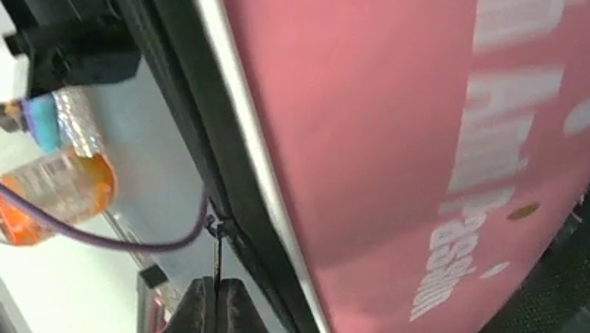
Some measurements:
The nearer to the camera, of the spot at x=137, y=131 and the spot at x=68, y=326, is the spot at x=137, y=131.
The distance from the camera to the spot at x=192, y=295 comes out to 0.125 metres.
The distance between the lens and the spot at x=103, y=101 is 0.727 metres.
The spot at x=198, y=203 sits 0.621 metres from the camera.
The estimated distance from the spot at x=103, y=101 to the spot at x=192, y=295 is 0.643 metres.
The range from the camera to the spot at x=225, y=313 is 0.115 metres.
